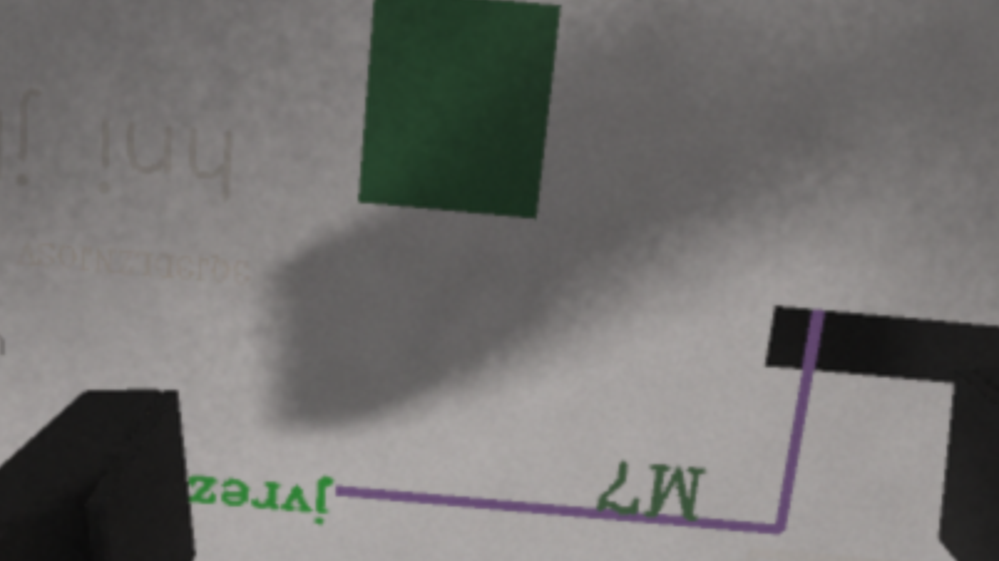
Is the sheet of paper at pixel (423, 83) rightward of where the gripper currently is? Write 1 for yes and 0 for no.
0

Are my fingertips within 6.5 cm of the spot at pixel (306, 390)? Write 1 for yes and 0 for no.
1

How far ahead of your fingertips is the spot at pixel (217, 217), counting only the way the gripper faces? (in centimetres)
Around 1.7 cm.

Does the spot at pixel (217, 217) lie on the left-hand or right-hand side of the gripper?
Left.

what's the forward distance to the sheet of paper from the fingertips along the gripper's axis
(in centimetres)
Around 1.8 cm.

